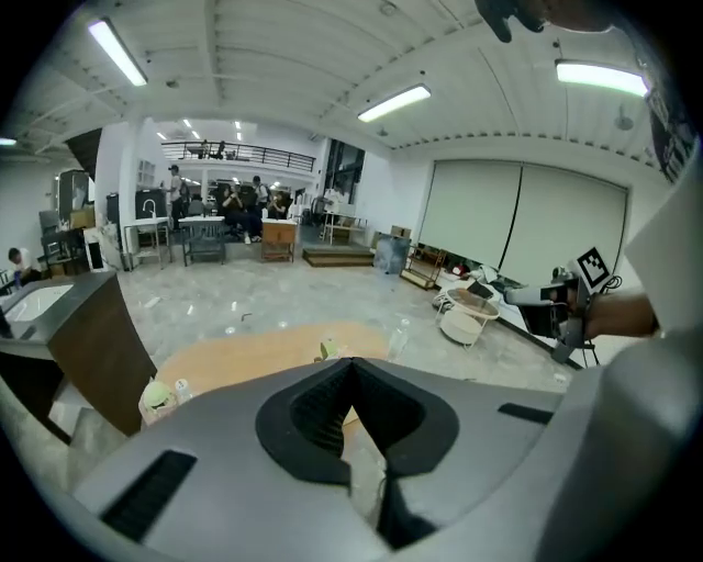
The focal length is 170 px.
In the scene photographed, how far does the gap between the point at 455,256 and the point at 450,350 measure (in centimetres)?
221.3

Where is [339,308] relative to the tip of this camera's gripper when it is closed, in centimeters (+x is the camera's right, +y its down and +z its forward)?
(-12.1, 30.0, 178.2)

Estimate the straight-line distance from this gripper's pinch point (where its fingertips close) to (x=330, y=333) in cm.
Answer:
73.8

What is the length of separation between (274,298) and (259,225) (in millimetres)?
1934

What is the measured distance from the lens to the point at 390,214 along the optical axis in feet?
12.645

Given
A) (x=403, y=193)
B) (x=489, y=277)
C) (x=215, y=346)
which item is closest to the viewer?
(x=215, y=346)

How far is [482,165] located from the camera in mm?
2138

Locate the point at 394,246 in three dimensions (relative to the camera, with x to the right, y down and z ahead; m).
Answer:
(0.902, -0.643, 3.208)

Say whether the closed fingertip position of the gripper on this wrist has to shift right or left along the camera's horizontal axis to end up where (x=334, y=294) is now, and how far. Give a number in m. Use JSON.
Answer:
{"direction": "left", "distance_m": 0.211}

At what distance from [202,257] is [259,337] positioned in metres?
2.934

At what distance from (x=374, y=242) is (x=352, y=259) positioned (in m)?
0.984

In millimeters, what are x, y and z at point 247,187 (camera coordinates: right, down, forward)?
(-2245, -2020, 3042)

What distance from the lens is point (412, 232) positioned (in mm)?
3411

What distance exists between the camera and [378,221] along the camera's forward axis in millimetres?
4208

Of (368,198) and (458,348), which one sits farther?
(368,198)

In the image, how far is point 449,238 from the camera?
2.931 meters

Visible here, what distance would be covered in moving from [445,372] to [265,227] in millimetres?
3158

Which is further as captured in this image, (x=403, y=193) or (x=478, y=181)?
(x=403, y=193)

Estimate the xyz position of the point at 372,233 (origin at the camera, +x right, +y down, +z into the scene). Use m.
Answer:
(0.637, -1.247, 4.428)

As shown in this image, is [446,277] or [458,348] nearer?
[458,348]

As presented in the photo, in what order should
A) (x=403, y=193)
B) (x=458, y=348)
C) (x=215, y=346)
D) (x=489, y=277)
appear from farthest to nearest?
(x=403, y=193), (x=489, y=277), (x=458, y=348), (x=215, y=346)

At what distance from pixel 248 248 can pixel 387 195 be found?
11.175 feet

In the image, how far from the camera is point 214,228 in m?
2.437

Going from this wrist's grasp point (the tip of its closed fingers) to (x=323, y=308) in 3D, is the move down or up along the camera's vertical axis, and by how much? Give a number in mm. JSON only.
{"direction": "down", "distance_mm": 289}

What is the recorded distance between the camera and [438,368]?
47.64 inches

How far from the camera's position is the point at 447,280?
9.120 ft

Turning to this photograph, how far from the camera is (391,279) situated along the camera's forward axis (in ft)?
10.292
